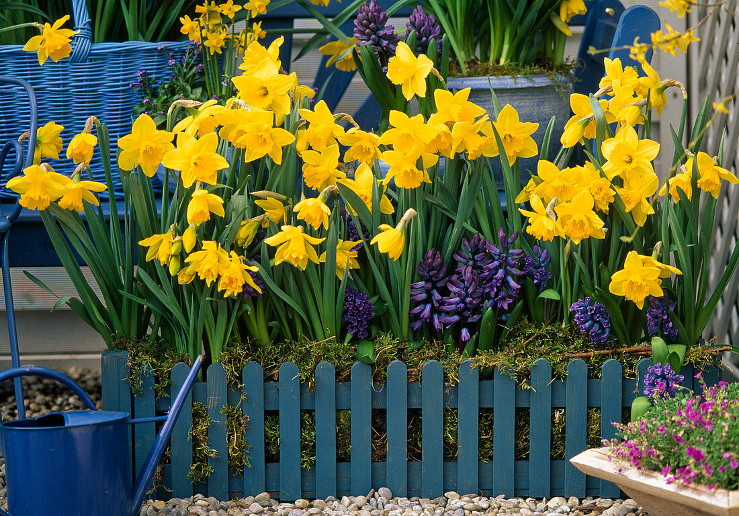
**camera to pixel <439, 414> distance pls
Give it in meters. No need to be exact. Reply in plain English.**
Pixel <439, 414> appears at a camera distance of 1.49 meters.

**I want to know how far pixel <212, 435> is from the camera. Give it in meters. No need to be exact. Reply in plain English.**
Looking through the camera, pixel <212, 435> is about 1.49 meters away.

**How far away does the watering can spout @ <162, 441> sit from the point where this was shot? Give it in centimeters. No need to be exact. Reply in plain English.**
The camera sees the watering can spout @ <162, 441> at a depth of 136 centimeters.

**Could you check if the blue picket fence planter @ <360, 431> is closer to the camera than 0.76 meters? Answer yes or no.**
no

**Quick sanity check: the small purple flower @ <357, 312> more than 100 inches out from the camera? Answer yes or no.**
no

